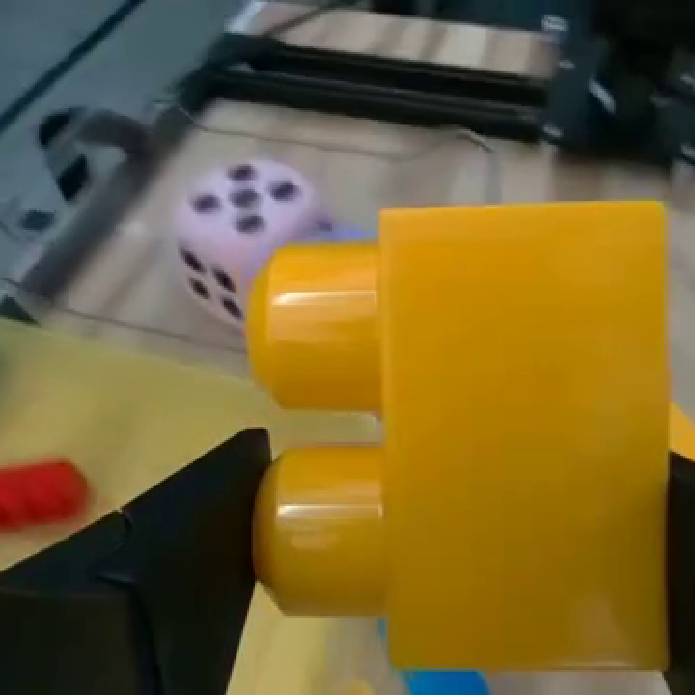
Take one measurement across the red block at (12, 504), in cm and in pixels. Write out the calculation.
Physical size ≈ 3.1 cm
Edges: (6, 470), (16, 527)
Size in pixels = √((16 − 6)² + (527 − 470)²) = 58 px
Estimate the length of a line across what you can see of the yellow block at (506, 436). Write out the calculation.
Physical size ≈ 3.7 cm
Edges: (387, 438), (667, 434)
Size in pixels = √((667 − 387)² + (438 − 434)²) = 280 px
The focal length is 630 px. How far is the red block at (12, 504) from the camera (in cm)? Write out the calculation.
Depth = focal length × physical size ÷ size in pixels = 630 × 3.1 ÷ 58 = 33.7 cm
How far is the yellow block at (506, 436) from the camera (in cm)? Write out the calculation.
Depth = focal length × physical size ÷ size in pixels = 630 × 3.7 ÷ 280 = 8.3 cm
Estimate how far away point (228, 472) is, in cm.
8.7
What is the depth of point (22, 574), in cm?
6.0
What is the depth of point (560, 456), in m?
0.084
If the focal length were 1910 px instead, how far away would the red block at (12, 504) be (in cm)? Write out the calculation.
Depth = focal length × physical size ÷ size in pixels = 1910 × 3.1 ÷ 58 = 102.1 cm
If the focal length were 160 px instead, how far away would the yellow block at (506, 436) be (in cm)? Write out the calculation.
Depth = focal length × physical size ÷ size in pixels = 160 × 3.7 ÷ 280 = 2.1 cm
